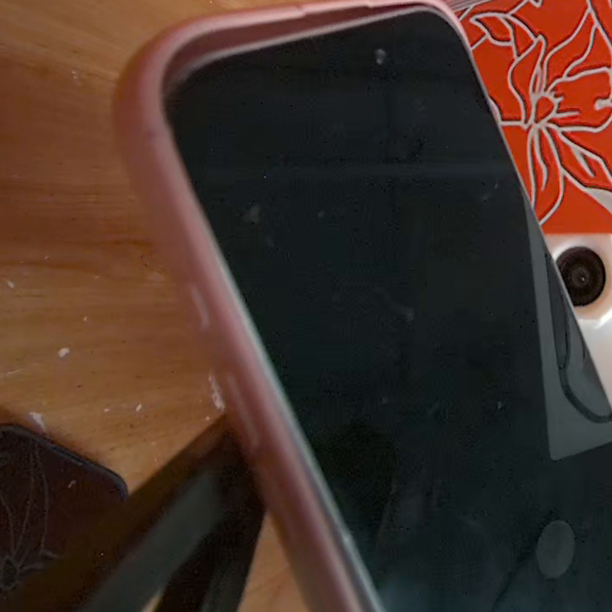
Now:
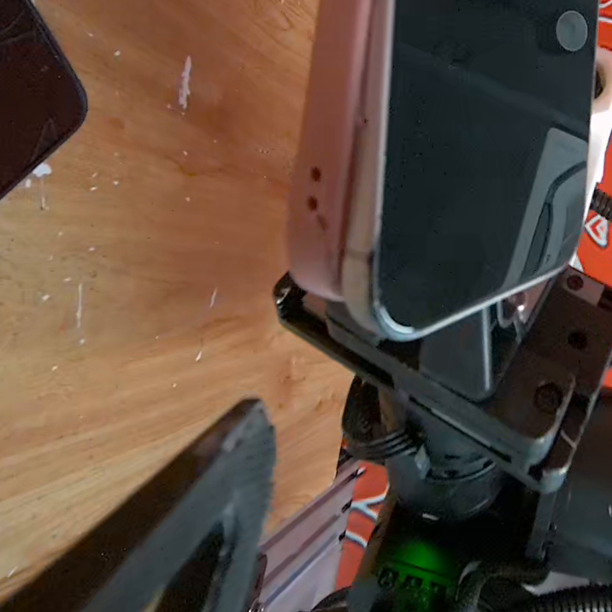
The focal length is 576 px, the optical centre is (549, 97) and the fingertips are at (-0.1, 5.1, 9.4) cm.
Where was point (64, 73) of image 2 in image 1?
[93, 473]
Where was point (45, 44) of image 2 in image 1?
[65, 461]
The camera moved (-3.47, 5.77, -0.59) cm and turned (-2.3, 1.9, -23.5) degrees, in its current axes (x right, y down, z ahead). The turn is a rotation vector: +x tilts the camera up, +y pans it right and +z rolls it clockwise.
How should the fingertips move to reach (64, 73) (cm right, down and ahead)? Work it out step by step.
Match in image 1: (93, 473)
Lens distortion: small, but non-square pixels can throw off triangulation
Depth: about 24.7 cm
Right of the camera: about -20.9 cm
Down from the camera: about -0.9 cm
From the fingertips = (right, down, depth) - fingertips = (-20.9, -0.9, 24.7) - (-0.1, 5.1, 9.4) = (-20.8, -6.0, 15.3) cm
If I closed now, would that point be between the fingertips? no
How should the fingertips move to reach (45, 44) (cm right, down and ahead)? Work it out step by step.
Match in image 1: (65, 461)
Lens distortion: small, but non-square pixels can throw off triangulation
Depth: about 23.7 cm
Right of the camera: about -20.8 cm
Down from the camera: about -2.0 cm
From the fingertips = (right, down, depth) - fingertips = (-20.8, -2.0, 23.7) - (-0.1, 5.1, 9.4) = (-20.7, -7.1, 14.3) cm
If I closed now, would that point be between the fingertips? no
